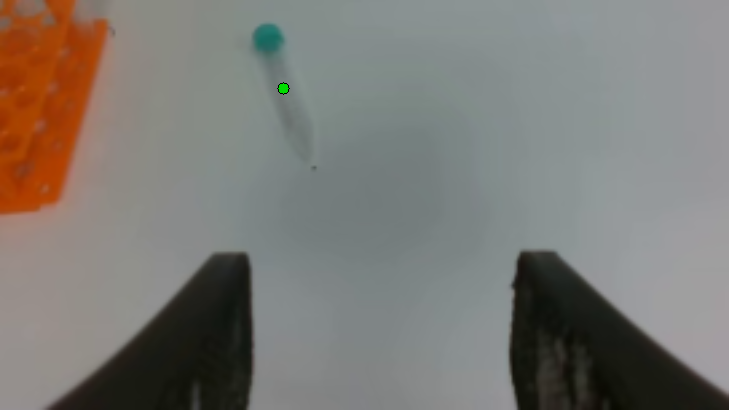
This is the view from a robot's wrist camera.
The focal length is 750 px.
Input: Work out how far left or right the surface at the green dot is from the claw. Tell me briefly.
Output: Estimate: 49mm left.
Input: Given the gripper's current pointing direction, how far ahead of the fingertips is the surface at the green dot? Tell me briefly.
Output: 376mm from the fingertips.
